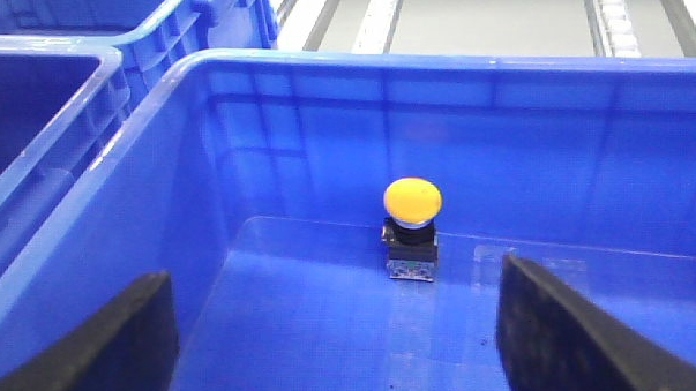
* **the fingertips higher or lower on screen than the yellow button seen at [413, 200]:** lower
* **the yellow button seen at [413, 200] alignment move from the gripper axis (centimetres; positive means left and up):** (-6, -9)
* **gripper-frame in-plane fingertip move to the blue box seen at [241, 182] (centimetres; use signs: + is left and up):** (+7, -10)
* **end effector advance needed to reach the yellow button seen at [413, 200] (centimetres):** 23
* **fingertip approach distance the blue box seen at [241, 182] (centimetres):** 30
